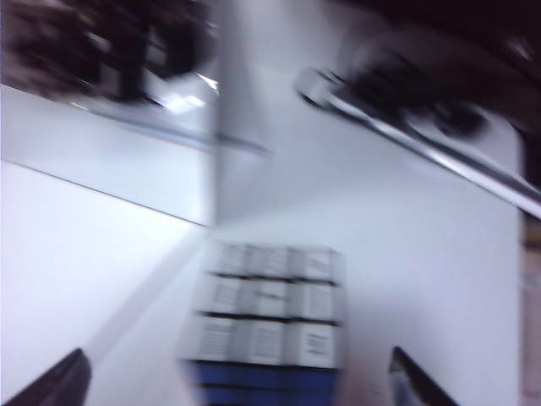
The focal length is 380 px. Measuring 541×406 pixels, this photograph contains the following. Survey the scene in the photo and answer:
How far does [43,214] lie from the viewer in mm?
275

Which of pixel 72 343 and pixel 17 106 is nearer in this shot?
pixel 72 343

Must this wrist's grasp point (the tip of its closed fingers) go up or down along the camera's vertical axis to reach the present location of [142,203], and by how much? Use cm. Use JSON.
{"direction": "up", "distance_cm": 3.6}

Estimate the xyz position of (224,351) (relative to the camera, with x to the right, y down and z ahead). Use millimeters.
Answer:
(-19, 55, 142)

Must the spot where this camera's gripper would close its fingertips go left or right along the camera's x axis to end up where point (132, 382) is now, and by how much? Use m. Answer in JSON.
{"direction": "left", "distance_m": 0.060}

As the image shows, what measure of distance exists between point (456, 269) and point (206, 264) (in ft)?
0.519

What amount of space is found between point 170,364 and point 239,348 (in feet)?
0.233

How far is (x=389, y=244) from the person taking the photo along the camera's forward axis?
0.259 m

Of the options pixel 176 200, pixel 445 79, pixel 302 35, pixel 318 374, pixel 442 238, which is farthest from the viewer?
pixel 302 35

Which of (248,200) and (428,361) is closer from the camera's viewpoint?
(428,361)

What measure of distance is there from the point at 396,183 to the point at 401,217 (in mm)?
39

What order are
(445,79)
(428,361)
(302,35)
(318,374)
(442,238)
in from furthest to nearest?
(302,35), (445,79), (442,238), (428,361), (318,374)

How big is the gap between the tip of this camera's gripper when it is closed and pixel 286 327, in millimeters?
57

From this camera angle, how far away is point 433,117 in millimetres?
370

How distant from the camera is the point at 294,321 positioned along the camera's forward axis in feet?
0.497

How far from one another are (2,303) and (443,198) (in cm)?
30.0

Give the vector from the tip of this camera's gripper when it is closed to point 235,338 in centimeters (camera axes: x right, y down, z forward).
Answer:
(-0.6, 1.5, 5.0)

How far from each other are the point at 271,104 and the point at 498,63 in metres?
0.250

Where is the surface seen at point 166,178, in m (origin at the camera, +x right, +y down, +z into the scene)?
(-0.088, -0.019, 0.309)

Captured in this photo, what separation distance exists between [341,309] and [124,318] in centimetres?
12.2

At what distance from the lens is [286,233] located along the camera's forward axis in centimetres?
26.5

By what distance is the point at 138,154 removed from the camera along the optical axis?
0.333 metres

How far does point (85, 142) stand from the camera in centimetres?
34.7

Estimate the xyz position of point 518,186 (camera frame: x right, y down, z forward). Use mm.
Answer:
(186, -12, 295)

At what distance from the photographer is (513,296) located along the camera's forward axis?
22.9 centimetres

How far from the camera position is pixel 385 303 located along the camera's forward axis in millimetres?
224

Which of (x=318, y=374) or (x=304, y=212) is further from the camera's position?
(x=304, y=212)
